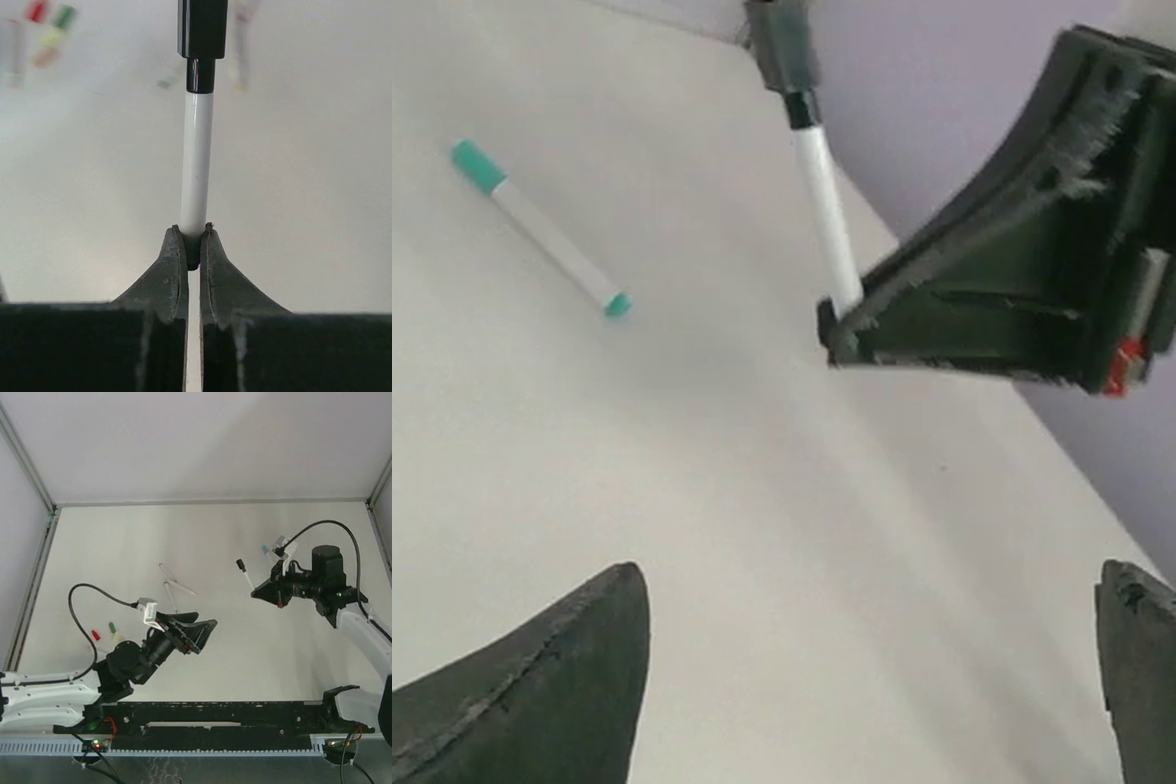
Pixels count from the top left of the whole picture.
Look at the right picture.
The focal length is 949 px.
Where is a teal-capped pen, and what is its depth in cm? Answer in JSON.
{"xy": [540, 232], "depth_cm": 49.2}
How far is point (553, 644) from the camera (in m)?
0.108
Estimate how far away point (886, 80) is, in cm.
82.7
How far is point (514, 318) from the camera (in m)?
0.448
